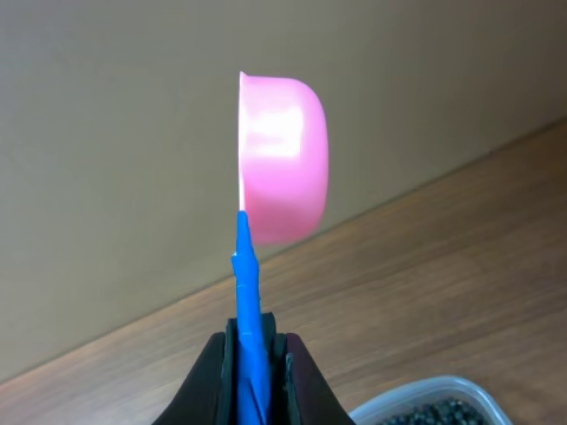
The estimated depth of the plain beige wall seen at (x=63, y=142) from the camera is 43 centimeters.
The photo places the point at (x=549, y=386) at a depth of 41 centimeters.
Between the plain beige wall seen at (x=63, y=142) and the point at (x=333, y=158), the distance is 35 centimeters.
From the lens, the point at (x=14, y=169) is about 43 centimeters away.
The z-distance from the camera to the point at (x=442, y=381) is 38 centimeters.
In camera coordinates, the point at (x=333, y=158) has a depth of 55 centimeters.
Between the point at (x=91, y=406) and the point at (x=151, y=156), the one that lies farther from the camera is the point at (x=91, y=406).
